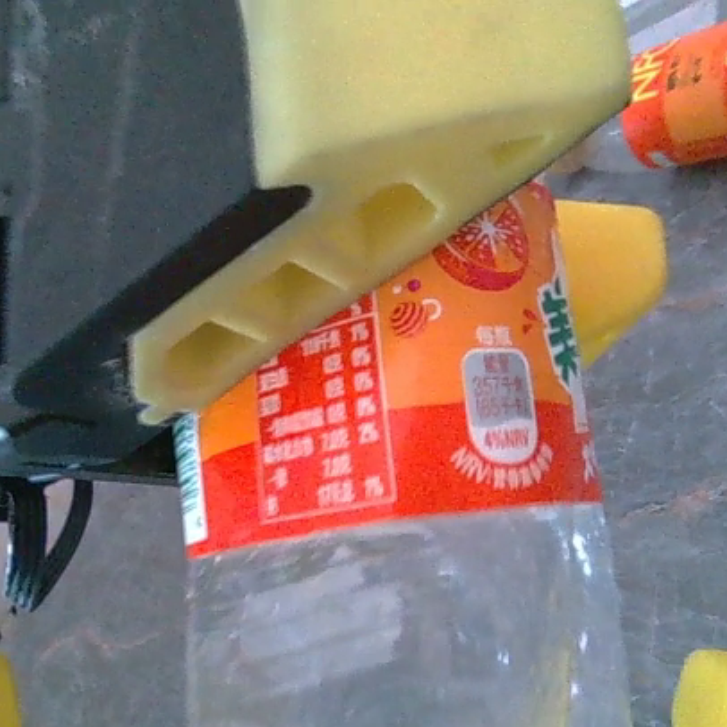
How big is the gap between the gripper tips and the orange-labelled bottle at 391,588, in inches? It measures 1.0 in.
